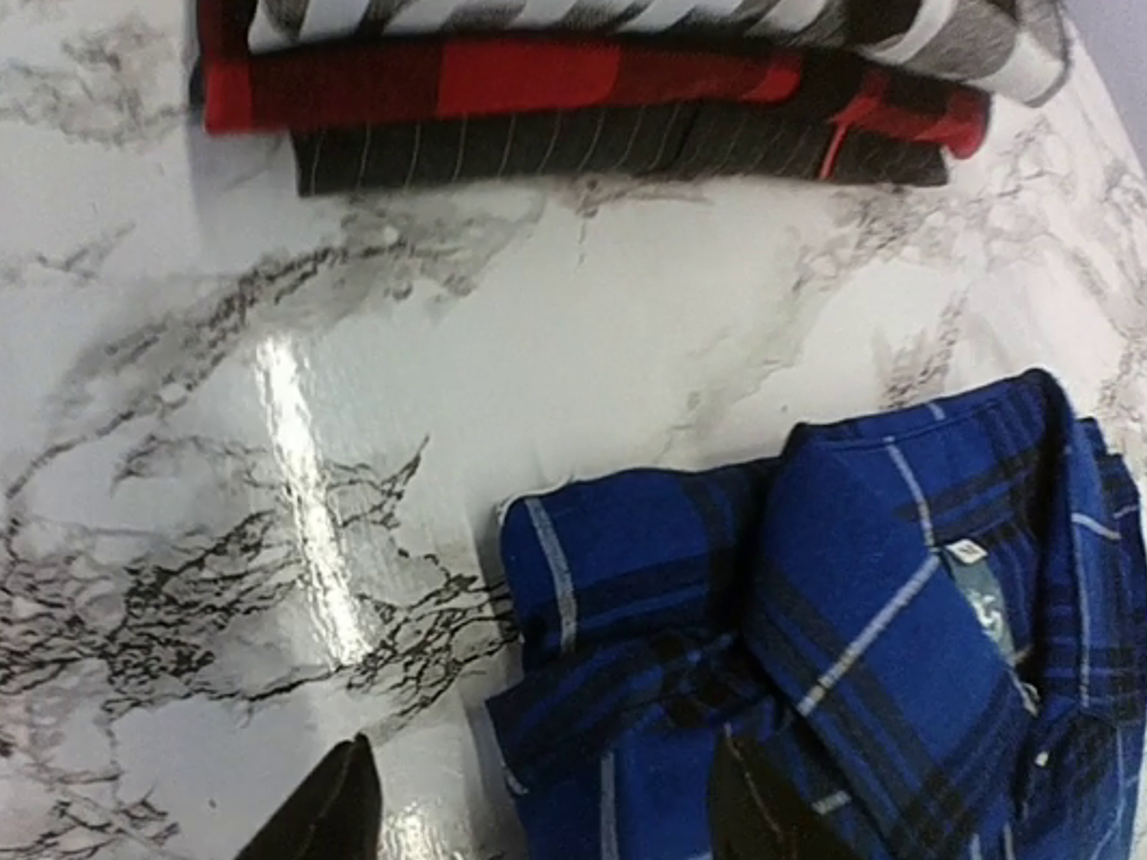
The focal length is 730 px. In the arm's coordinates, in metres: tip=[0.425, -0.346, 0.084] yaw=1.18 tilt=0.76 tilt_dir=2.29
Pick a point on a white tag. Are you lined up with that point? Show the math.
White tag: at (966, 550)
Spot straight below the gripper: (425, 696)
Error right in the image: about 0.143 m
Error up in the image: about 0.028 m
Image right, in the arm's axes = (cos(yaw), sin(yaw)) = (cos(1.18), sin(1.18)) = (0.381, 0.925)
Image up, in the arm's axes = (-sin(yaw), cos(yaw)) = (-0.925, 0.381)
Move = error right * image right + error up * image up = 0.143 * (0.381, 0.925) + 0.028 * (-0.925, 0.381) = (0.029, 0.143) m
Target = tip + move = (0.425, -0.346) + (0.029, 0.143) = (0.454, -0.203) m
Distance to move = sqrt(0.029^2 + 0.143^2) = 0.146 m
Lined up (within 0.02 m)? 0.146 >= 0.02, so no
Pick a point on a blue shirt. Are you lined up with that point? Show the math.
Blue shirt: at (904, 600)
Spot straight below the gripper: (425, 696)
Error right in the image: about 0.095 m
Error up in the image: about 0.018 m
Image right, in the arm's axes = (cos(yaw), sin(yaw)) = (cos(1.18), sin(1.18)) = (0.381, 0.925)
Image up, in the arm's axes = (-sin(yaw), cos(yaw)) = (-0.925, 0.381)
Move = error right * image right + error up * image up = 0.095 * (0.381, 0.925) + 0.018 * (-0.925, 0.381) = (0.020, 0.095) m
Target = tip + move = (0.425, -0.346) + (0.020, 0.095) = (0.445, -0.251) m
Distance to move = sqrt(0.020^2 + 0.095^2) = 0.097 m
Lined up (within 0.02 m)? 0.097 >= 0.02, so no
